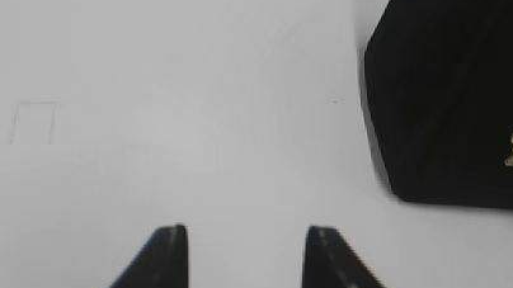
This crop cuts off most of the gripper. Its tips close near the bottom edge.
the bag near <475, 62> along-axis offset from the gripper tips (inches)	10.0
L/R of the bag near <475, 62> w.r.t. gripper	right
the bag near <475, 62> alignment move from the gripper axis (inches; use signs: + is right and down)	5.4, 1.3
